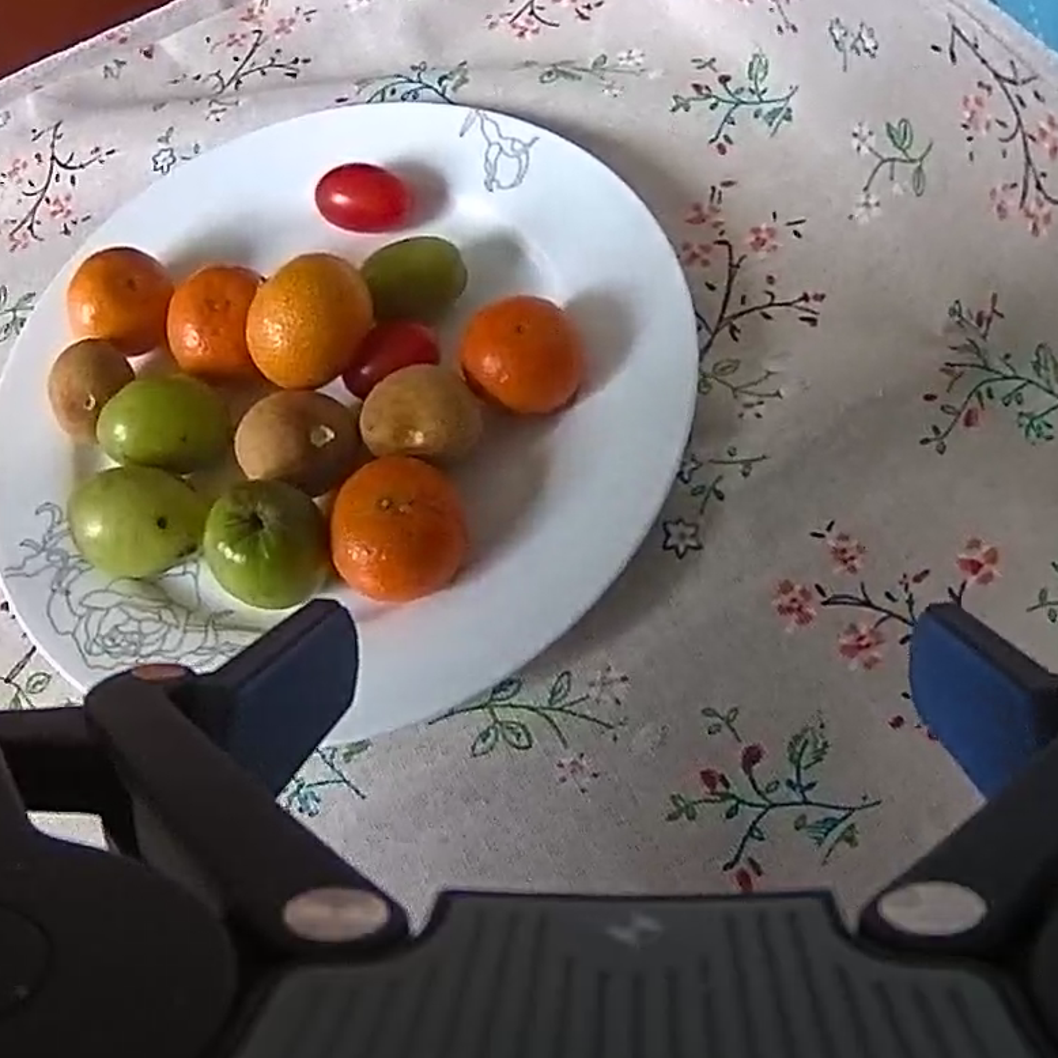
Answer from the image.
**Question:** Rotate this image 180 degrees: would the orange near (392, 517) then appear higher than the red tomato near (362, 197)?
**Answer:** Yes.

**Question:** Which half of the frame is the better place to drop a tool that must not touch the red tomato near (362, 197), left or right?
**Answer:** Right.

